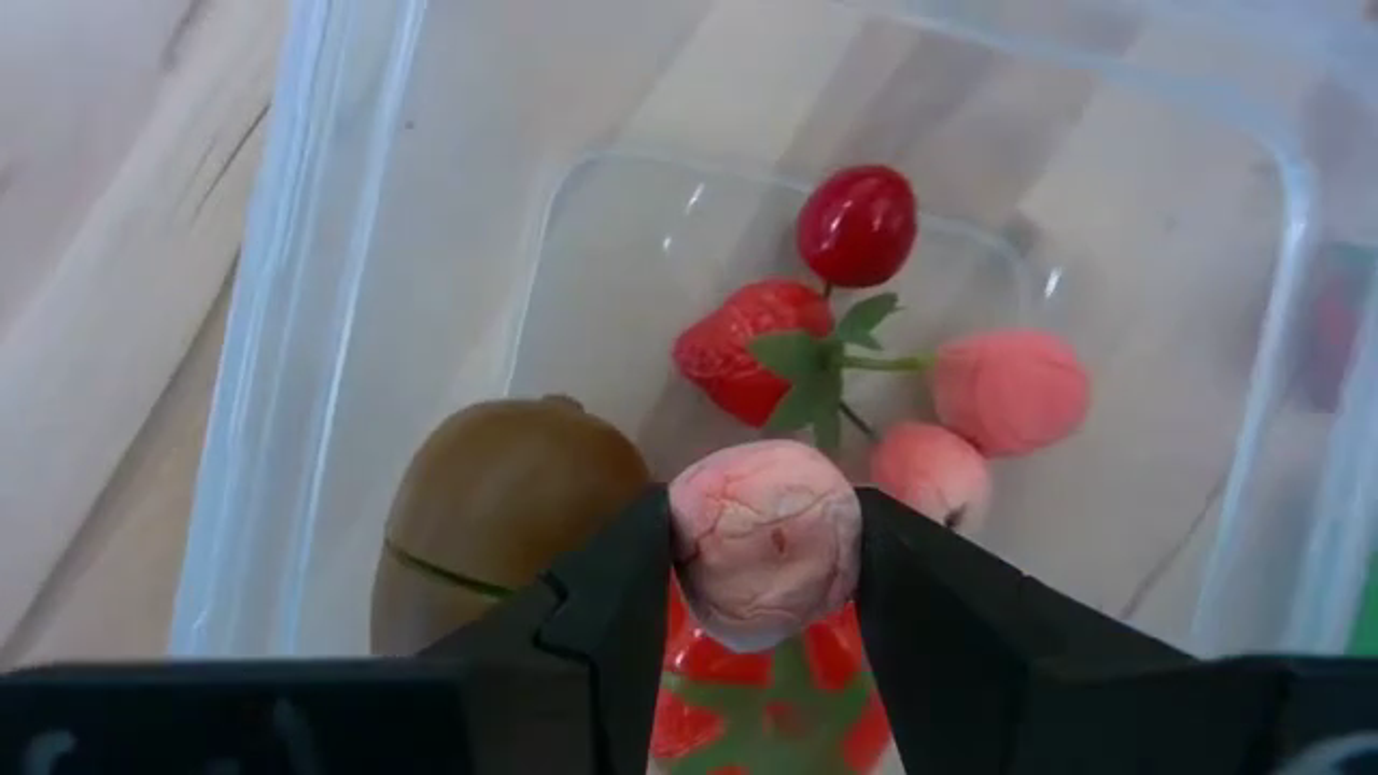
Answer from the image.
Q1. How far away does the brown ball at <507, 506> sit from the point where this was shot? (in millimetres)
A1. It's roughly 126 millimetres from the lens.

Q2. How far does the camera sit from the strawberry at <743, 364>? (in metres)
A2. That's 0.15 metres.

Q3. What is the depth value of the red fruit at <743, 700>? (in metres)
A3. Maybe 0.13 metres.

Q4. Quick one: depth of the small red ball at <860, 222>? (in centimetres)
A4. Close to 15 centimetres.

